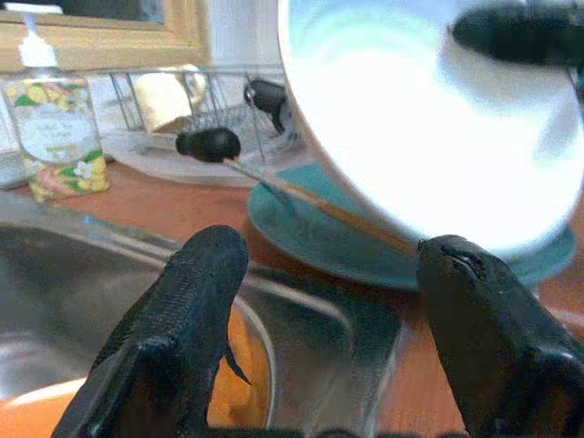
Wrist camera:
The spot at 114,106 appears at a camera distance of 21.3 inches.
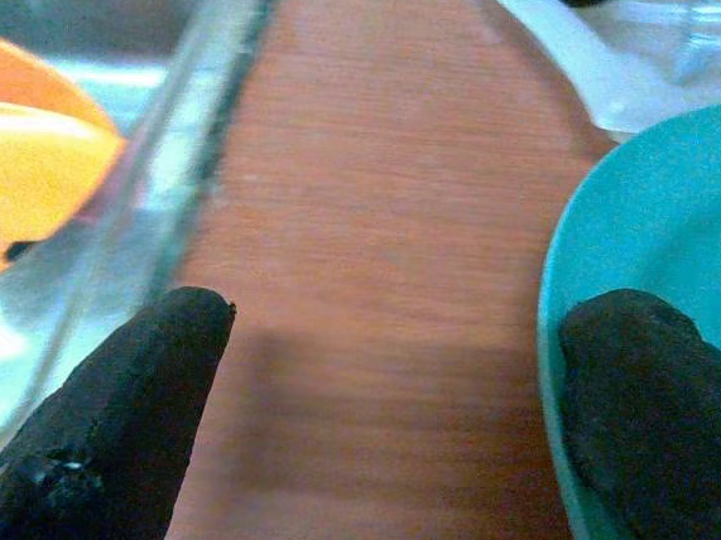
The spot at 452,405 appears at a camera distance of 4.9 inches.
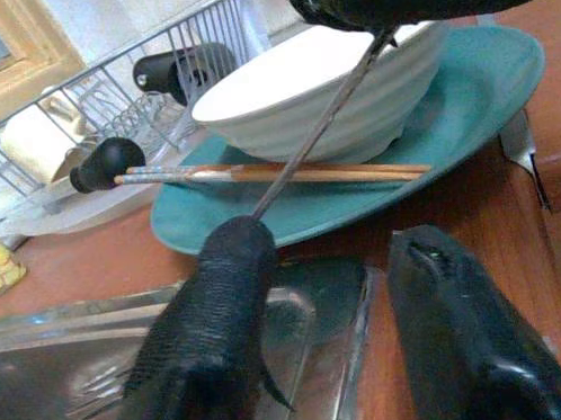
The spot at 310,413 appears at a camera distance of 5.8 inches.
